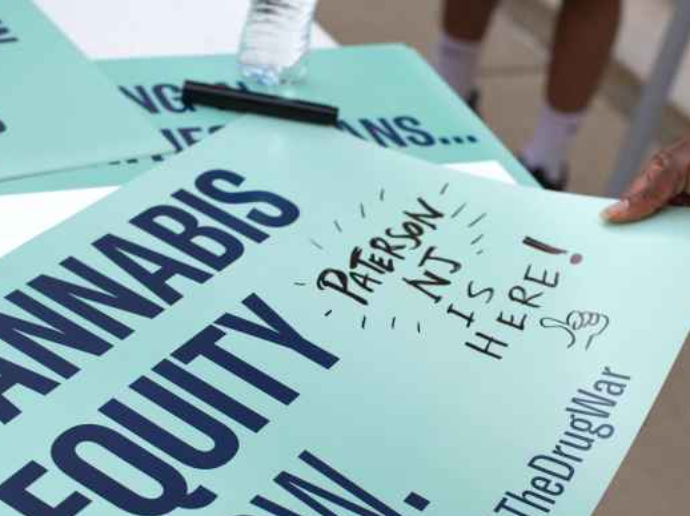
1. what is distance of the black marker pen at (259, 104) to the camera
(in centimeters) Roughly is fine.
Roughly 138 cm.
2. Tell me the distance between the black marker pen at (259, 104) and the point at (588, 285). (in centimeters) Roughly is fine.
Roughly 33 cm.
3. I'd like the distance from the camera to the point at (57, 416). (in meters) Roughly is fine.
Roughly 1.09 m.
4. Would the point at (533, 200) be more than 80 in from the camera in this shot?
No.
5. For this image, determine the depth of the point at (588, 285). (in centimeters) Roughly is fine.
Roughly 125 cm.
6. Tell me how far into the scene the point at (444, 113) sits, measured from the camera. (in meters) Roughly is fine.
Roughly 1.47 m.
